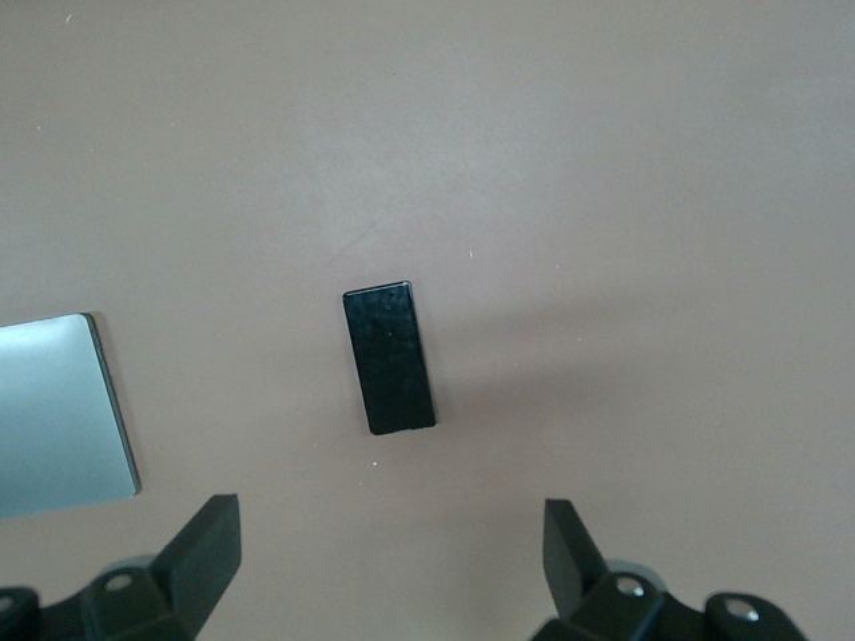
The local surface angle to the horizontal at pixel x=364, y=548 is 0 degrees.
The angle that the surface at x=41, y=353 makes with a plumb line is 89 degrees.
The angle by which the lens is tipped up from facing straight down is 8 degrees.
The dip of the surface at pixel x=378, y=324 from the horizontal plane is 1 degree.
